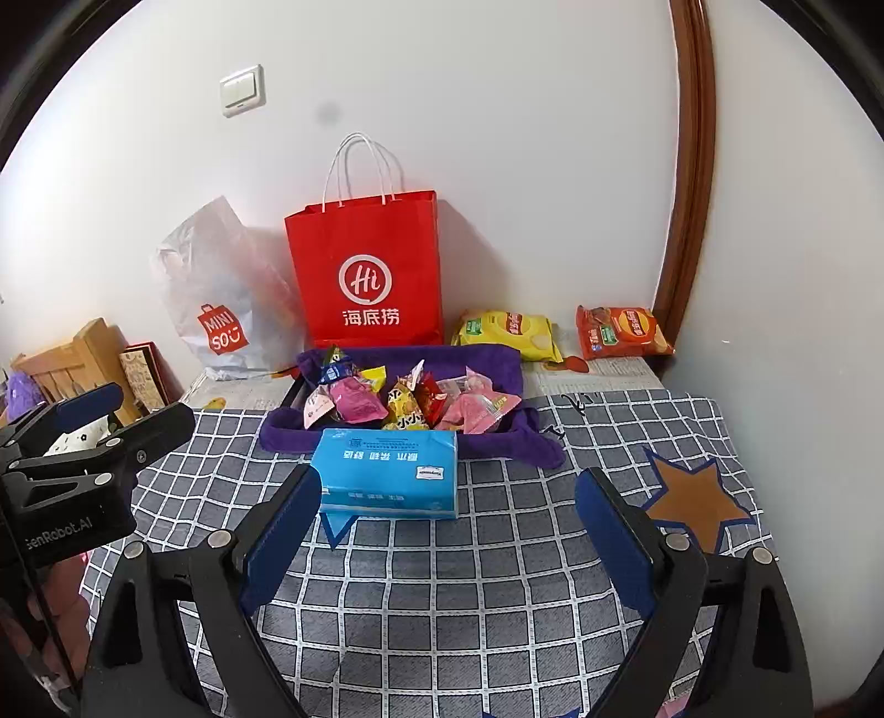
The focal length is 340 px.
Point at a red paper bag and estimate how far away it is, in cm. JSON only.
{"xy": [367, 271], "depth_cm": 49.0}
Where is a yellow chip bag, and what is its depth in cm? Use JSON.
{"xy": [506, 328], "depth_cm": 58.6}
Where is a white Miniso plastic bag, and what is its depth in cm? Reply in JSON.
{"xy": [220, 298], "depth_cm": 45.0}
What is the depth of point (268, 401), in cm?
50.5
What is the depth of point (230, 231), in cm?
41.8
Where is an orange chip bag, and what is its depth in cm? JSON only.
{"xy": [621, 330], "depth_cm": 58.2}
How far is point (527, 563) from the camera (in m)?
0.291
